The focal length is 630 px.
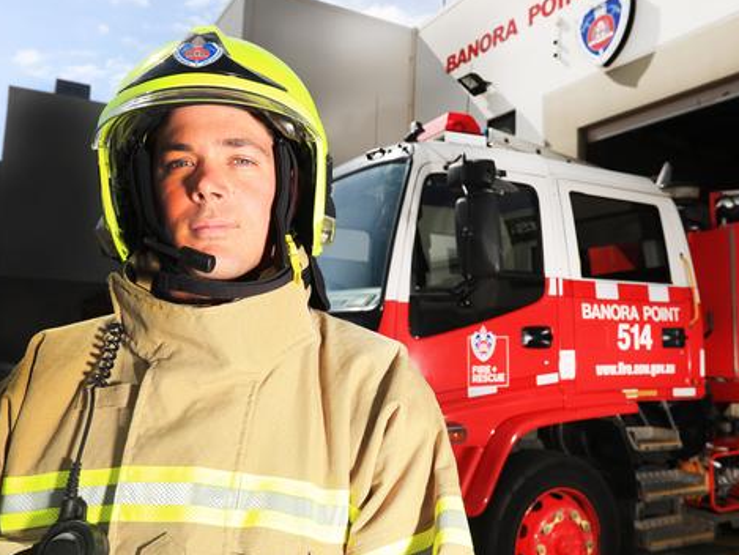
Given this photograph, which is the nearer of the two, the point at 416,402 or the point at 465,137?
the point at 416,402

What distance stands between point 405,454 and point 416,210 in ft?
6.48

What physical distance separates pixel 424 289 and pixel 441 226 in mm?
355

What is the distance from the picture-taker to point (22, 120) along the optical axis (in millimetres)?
13303

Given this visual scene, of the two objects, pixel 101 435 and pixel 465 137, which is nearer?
pixel 101 435

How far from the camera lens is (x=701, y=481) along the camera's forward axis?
377 centimetres

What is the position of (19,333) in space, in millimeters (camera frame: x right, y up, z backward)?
(-7006, -1123, -12831)

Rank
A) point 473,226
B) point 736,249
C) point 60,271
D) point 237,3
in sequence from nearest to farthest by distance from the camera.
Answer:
1. point 473,226
2. point 736,249
3. point 237,3
4. point 60,271

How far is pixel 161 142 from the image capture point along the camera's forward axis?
132 cm

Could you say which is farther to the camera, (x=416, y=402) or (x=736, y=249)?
(x=736, y=249)

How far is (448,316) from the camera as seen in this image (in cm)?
286

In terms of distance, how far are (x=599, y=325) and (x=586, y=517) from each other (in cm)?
98

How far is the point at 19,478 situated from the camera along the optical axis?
107 centimetres

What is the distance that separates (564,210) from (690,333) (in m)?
1.23

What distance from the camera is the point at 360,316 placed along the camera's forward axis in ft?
9.19

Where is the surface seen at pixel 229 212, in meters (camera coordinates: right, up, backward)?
(-0.27, 0.13, -1.21)

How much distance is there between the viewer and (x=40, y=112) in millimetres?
13297

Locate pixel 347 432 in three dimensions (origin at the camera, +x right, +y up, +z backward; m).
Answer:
(-0.04, -0.26, -1.06)

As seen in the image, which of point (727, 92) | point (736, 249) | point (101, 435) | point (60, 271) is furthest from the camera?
point (60, 271)

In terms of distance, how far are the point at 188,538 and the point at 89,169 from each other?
14.0m

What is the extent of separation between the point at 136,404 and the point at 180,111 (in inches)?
23.6

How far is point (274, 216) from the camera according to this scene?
129cm

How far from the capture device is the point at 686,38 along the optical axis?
525 cm
